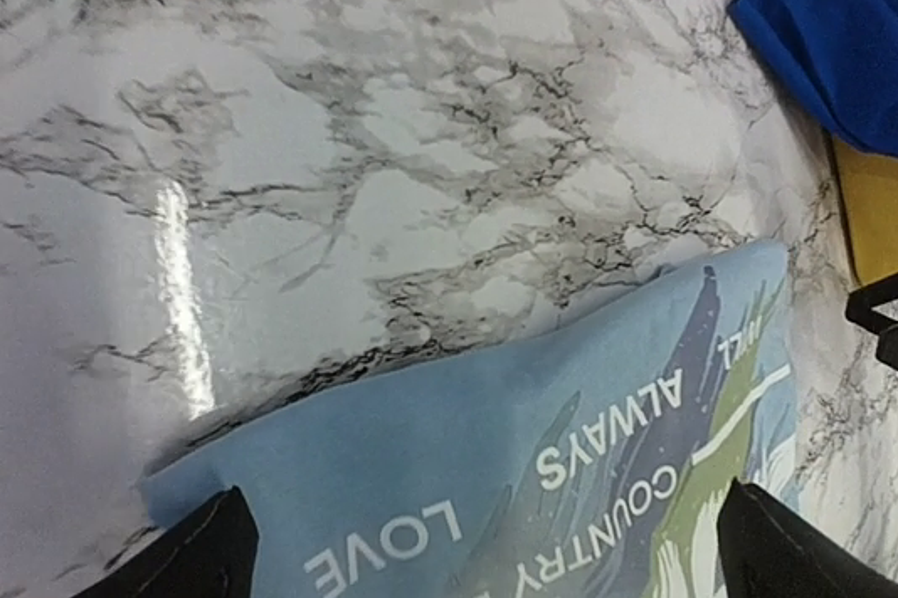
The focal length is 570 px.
the cloth @ (850, 29) gripper-relative location (centimetres) ... 24.8 to the right, then 8.4 up, then 28.0 forward
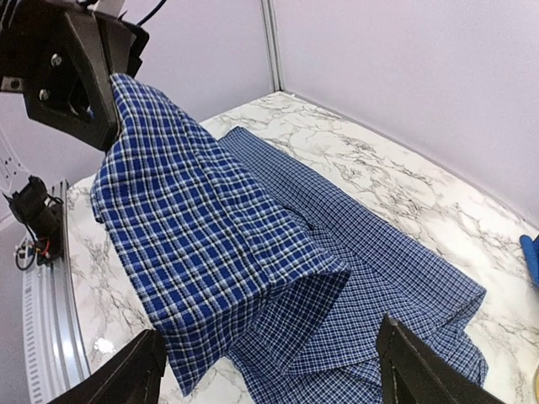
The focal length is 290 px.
the cloth @ (220, 264) gripper-relative location (centimetres) ... 1.7 to the left, then 1.8 up, then 2.5 forward
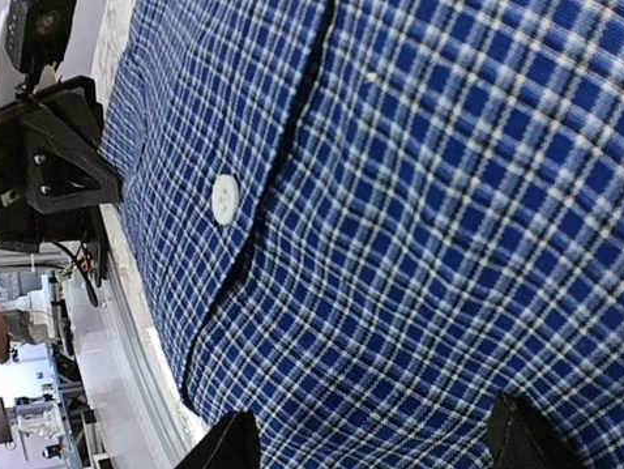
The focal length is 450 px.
the cloth @ (499, 118) gripper-relative location (centimetres) ... 2.1 to the right, then 6.9 up, then 1.1 forward
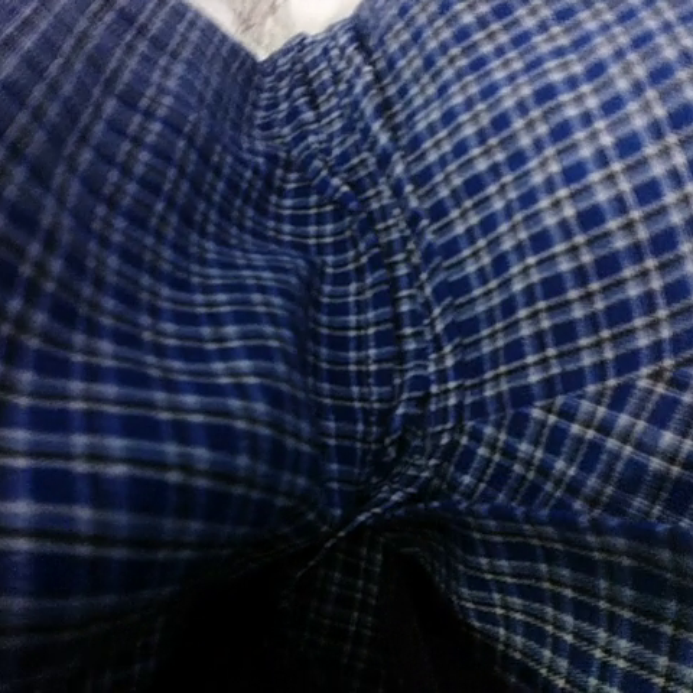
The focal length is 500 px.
the cloth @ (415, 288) gripper-relative location (centimetres) ... 2.0 to the right, then 5.5 up, then 2.9 forward
